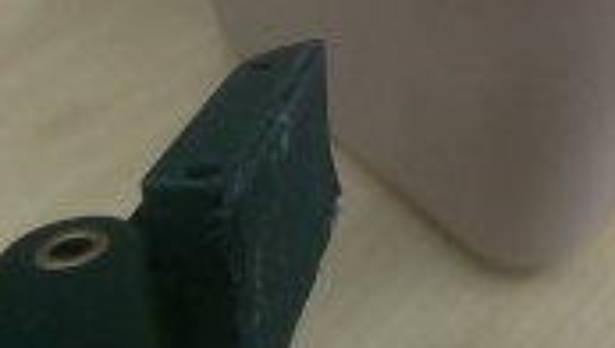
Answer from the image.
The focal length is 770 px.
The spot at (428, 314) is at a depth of 22 centimeters.
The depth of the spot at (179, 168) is 8 centimeters.
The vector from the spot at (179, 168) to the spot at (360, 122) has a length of 15 centimeters.
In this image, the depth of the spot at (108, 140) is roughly 27 centimeters.
